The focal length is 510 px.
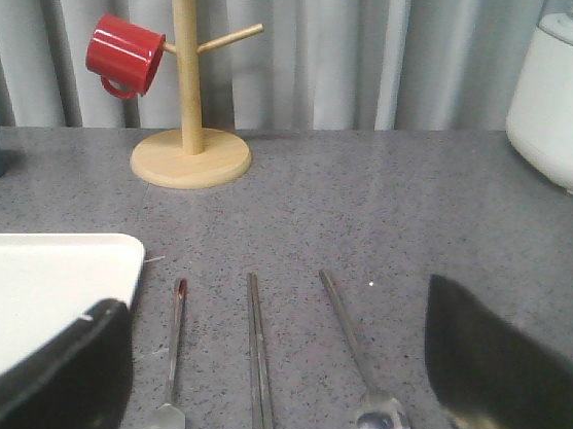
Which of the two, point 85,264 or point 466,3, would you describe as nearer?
point 85,264

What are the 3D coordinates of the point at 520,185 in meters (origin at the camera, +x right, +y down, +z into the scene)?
(0.280, -0.035, 0.619)

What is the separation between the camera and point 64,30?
66.5 cm

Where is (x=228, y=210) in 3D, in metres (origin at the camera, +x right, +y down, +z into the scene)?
(-0.063, -0.004, 0.548)

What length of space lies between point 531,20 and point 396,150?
240 millimetres

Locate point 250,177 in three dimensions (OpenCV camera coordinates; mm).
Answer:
(-44, -45, 610)

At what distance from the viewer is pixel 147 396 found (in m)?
0.350

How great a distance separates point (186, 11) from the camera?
53.6cm

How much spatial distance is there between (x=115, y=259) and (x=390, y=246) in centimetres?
26.3

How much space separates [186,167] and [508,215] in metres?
0.366

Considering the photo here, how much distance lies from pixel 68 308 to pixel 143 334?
0.071 meters

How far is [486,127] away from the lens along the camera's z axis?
0.766 m

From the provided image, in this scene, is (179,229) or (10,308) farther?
(179,229)

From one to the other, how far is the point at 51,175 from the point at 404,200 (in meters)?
0.412

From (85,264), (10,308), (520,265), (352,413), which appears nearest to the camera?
(352,413)

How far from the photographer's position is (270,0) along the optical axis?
2.136 ft

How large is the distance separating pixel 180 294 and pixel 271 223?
0.135 m

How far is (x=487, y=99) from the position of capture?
74.9 cm

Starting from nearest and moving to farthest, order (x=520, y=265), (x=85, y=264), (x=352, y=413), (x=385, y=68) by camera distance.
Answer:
(x=352, y=413) → (x=85, y=264) → (x=520, y=265) → (x=385, y=68)

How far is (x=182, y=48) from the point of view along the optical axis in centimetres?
55.7

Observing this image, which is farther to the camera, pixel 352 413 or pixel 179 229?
pixel 179 229

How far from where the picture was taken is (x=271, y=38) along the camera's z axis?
0.679 m

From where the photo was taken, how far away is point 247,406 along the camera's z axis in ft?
1.139
